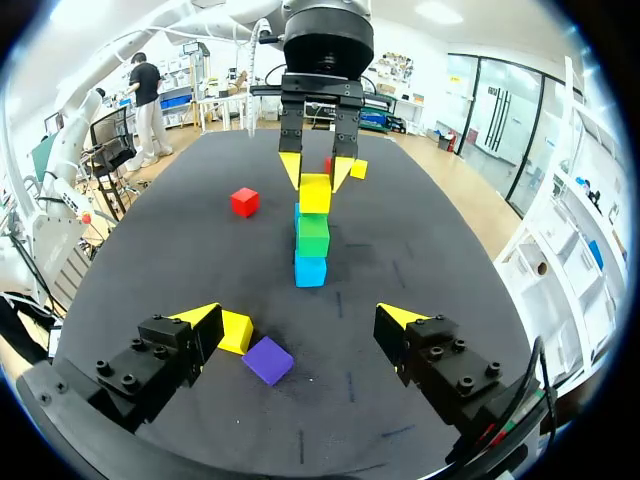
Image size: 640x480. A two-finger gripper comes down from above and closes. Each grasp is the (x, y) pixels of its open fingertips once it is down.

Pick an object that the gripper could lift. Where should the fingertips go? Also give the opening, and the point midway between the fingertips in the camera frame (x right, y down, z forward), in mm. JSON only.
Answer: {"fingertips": [[248, 382], [291, 347]], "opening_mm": 51, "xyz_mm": [-31, 114, 155]}

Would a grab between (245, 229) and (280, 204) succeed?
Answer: No

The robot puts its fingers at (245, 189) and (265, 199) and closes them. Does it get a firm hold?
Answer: No

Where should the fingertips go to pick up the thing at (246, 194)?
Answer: [[226, 217], [260, 195]]

